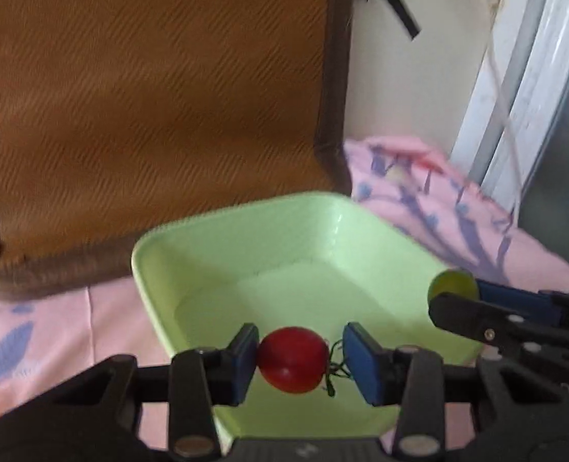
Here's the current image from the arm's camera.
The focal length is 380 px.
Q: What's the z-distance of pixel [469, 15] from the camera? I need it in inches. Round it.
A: The camera is 16in from pixel [469, 15].
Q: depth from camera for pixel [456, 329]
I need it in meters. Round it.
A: Around 0.16m.
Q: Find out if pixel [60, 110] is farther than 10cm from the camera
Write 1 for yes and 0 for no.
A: 1
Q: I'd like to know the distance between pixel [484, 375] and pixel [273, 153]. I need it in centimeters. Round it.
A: 31cm
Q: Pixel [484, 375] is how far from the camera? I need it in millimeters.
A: Looks like 80mm.
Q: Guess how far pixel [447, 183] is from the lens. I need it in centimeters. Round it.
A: It's roughly 45cm from the lens.
